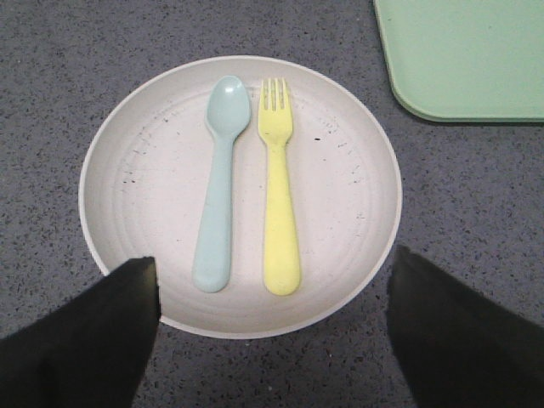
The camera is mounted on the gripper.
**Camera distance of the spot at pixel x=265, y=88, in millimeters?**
approx. 314 millimeters

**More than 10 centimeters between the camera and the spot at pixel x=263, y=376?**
yes

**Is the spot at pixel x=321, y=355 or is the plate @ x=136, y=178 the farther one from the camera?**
the plate @ x=136, y=178

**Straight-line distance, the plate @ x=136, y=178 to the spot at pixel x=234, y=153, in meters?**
approx. 0.069 meters

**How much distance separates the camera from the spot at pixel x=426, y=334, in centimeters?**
approx. 9.0 centimeters

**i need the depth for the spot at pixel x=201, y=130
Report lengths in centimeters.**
approx. 30.4 centimeters

